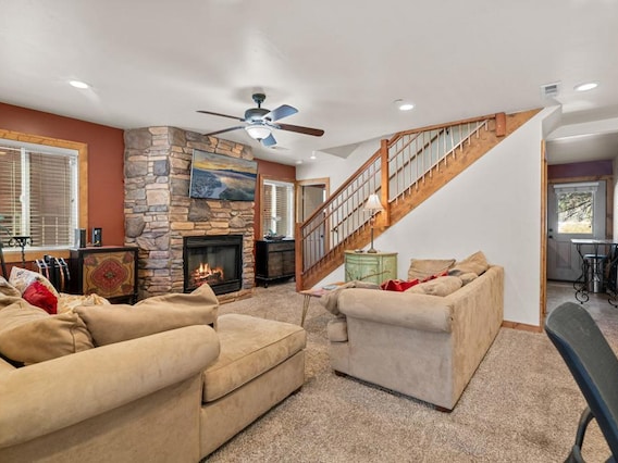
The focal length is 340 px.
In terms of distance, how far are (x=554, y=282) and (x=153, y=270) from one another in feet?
24.9

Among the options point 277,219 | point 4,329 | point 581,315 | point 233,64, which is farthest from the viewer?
point 277,219

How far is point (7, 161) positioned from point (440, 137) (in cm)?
544

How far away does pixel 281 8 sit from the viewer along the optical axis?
6.89 feet

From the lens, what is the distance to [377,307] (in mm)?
2251

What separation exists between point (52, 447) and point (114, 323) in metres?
0.45

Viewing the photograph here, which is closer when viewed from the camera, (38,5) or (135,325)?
(135,325)

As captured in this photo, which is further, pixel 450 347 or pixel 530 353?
pixel 530 353

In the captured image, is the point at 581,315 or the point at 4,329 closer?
the point at 581,315

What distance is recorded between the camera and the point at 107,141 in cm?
459

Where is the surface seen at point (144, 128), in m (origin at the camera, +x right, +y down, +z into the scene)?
(-2.24, -1.40, 4.64)

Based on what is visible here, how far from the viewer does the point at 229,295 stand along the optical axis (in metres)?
5.33

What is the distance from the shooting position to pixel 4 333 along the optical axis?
128cm

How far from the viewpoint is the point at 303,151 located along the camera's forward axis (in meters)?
6.20

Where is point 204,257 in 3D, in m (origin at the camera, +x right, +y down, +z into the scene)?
(-1.57, 0.38, 5.10)

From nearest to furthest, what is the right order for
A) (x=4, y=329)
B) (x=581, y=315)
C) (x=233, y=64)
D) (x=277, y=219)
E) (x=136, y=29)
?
(x=581, y=315) < (x=4, y=329) < (x=136, y=29) < (x=233, y=64) < (x=277, y=219)

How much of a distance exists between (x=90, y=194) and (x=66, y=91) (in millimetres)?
1436

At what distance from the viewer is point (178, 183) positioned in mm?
4655

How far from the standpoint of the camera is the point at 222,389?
5.70 feet

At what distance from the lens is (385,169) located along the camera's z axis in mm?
4950

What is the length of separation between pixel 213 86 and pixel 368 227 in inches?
114

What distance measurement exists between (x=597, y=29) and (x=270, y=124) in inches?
107

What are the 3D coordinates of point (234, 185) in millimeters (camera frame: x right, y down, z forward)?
(-1163, -723, 5328)
